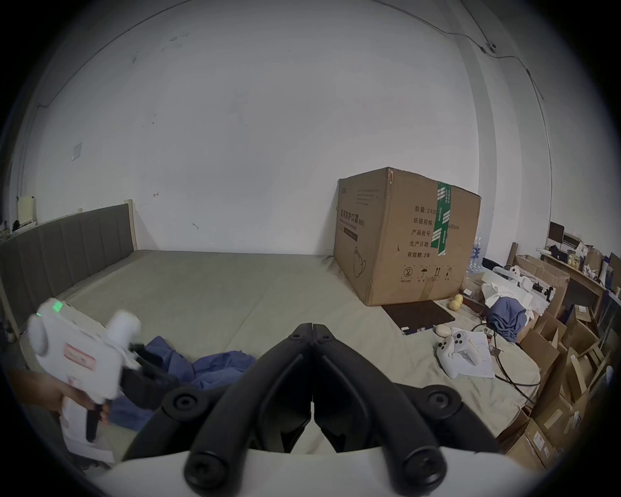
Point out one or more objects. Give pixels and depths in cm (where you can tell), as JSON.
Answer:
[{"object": "shirt", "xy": [214, 365], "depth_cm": 32.0}, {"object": "dark flat board", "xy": [421, 315], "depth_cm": 57.7}, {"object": "white game controller", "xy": [456, 348], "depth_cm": 35.3}, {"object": "grey padded headboard", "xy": [67, 235]}]

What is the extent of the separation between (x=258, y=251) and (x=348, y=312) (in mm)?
758

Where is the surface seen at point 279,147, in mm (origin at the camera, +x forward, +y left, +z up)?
(998, 185, 615)

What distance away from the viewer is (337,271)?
0.96 meters

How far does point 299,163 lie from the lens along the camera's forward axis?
3.422 ft

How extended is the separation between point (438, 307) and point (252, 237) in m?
1.09

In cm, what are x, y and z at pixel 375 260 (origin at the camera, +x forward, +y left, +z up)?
(60.9, -22.7, -4.2)

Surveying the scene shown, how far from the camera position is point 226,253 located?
3.582ft

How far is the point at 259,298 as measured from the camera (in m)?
0.64

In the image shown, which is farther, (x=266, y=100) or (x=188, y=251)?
(x=188, y=251)

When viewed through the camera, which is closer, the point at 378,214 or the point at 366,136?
the point at 378,214

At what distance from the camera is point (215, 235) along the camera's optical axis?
1.10 m

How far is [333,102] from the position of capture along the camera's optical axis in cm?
93.4

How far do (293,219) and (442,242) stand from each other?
0.84 metres

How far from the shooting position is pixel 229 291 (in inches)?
26.03

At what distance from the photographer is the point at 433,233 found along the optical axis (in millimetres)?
591

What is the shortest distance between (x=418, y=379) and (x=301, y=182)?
3.586ft

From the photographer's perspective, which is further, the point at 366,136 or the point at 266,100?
the point at 366,136
